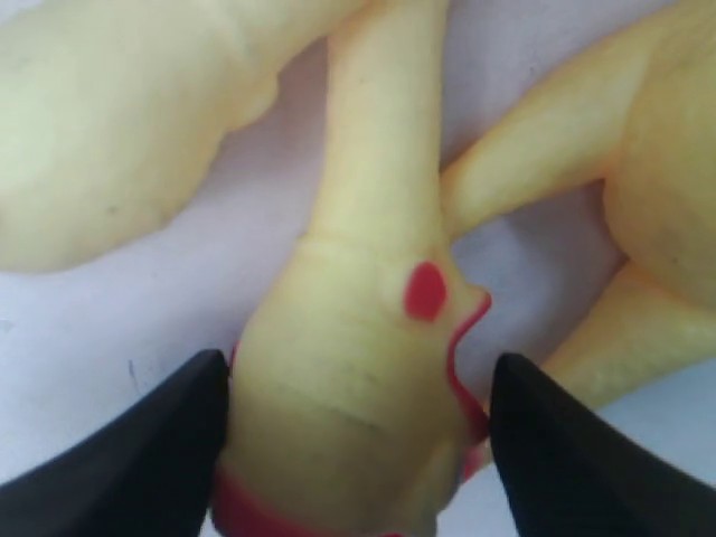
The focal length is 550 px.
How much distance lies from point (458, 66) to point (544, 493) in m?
0.11

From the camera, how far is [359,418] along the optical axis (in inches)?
3.89

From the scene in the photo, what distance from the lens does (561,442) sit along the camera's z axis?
84 millimetres

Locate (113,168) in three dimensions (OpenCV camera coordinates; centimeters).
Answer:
(-3.4, -1.1, 7.8)

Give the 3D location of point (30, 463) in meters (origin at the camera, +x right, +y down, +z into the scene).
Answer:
(-0.075, 0.051, 0.128)

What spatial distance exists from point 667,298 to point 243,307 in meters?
0.11

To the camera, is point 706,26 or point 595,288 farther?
point 595,288

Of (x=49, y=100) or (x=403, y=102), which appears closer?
(x=49, y=100)

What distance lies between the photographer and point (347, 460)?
0.10m

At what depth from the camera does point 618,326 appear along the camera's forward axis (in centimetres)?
14.5

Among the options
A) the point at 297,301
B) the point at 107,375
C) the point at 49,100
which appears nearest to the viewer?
the point at 49,100

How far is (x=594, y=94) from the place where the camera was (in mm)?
133

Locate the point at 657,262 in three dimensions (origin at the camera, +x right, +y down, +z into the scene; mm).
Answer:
(73, 5, 135)

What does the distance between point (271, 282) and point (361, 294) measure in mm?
44

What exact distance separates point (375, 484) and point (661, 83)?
10.7 cm

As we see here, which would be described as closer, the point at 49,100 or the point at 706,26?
the point at 49,100

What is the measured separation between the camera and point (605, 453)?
0.08m

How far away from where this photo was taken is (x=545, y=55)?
0.16 metres

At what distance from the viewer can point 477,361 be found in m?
0.16

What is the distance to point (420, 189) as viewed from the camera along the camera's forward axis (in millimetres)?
110

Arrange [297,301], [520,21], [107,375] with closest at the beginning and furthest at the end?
[297,301] → [107,375] → [520,21]

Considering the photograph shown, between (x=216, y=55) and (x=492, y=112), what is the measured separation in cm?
9.3
